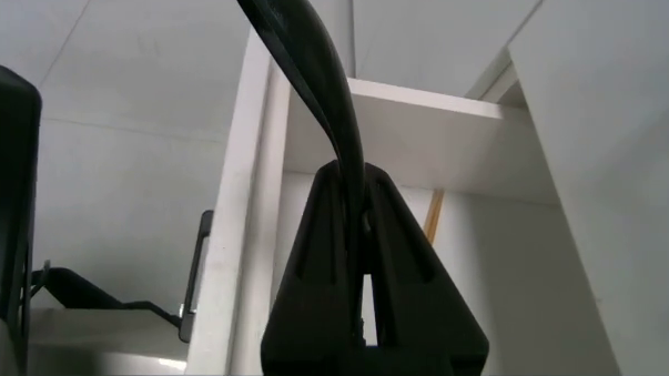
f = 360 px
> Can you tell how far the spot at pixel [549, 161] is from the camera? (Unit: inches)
Depth: 10.1 in.
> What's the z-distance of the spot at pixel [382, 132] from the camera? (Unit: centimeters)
Maybe 35.6 cm.
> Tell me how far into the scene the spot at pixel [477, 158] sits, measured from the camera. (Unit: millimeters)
It's 386 mm away.
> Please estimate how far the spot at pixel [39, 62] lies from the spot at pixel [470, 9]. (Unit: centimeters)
Approximately 103.2 cm.
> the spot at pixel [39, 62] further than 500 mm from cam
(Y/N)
Y.
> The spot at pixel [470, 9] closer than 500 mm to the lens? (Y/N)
Y.
